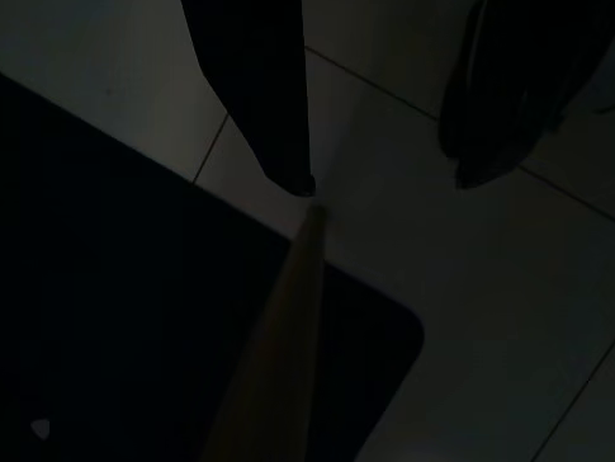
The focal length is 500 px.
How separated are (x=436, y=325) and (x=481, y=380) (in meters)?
0.097

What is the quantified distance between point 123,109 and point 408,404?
1.911 ft

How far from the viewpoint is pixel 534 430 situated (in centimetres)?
65.1

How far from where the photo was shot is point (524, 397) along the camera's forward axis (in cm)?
65.1

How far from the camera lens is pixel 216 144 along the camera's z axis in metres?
0.718

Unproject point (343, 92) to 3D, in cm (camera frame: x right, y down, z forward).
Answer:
(4.8, -18.4, 67.0)

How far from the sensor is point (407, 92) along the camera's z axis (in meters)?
0.651

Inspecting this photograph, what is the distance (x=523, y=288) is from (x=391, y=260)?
17.7cm

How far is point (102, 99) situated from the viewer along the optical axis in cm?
75.3

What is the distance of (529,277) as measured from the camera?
2.085 feet

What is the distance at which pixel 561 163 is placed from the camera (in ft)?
2.019

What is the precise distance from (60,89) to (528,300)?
0.727 m

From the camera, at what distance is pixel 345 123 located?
67.2 cm

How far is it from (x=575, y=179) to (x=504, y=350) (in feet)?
0.791

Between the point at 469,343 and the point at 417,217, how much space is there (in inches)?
7.24

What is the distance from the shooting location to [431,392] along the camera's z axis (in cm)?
67.6

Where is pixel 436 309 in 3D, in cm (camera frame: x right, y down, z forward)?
(17.4, 10.5, 66.5)

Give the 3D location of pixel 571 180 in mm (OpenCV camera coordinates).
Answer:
(334, -64, 614)
